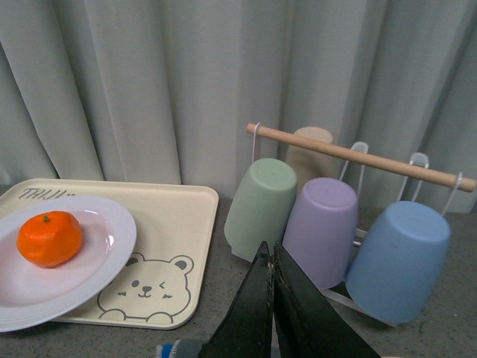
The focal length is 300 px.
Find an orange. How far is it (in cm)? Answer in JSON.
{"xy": [50, 236], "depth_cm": 37.6}
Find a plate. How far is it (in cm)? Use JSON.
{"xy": [37, 294], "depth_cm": 36.8}
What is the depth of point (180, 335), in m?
0.33
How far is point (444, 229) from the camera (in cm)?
24.9
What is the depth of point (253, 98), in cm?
43.6
